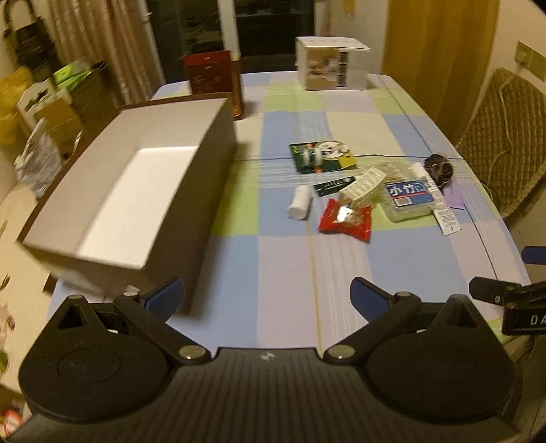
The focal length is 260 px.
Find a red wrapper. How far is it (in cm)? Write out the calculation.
Pixel: (338, 219)
Opposite edges: (322, 214), (371, 224)
Size in the image = sqrt((371 - 322)^2 + (224 - 214)^2) = 50 px
True size ≈ 7.0 cm
Depth = focal length * true size / size in the image = 260 * 7.0 / 50 = 36.4 cm
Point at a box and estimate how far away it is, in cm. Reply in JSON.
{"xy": [129, 210], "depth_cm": 39.8}
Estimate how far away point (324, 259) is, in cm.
32.6
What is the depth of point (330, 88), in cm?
63.6
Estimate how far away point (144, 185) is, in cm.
43.5
